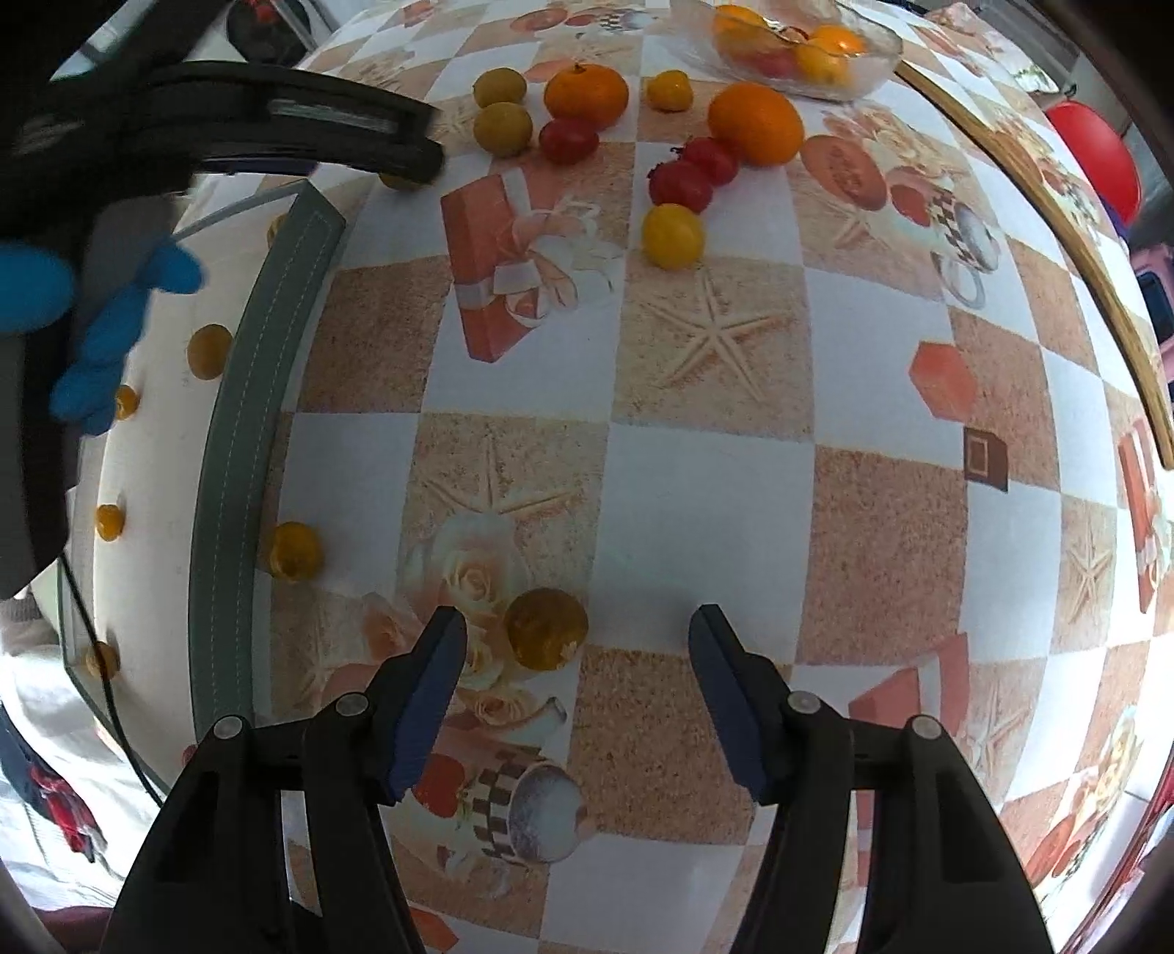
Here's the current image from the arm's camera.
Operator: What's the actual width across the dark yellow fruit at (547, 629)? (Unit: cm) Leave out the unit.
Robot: 2.2
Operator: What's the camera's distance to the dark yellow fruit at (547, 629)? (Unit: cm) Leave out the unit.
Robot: 11.3
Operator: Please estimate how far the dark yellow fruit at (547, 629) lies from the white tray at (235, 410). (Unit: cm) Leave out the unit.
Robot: 13.8
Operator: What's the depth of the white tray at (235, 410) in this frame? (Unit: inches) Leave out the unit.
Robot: 5.2
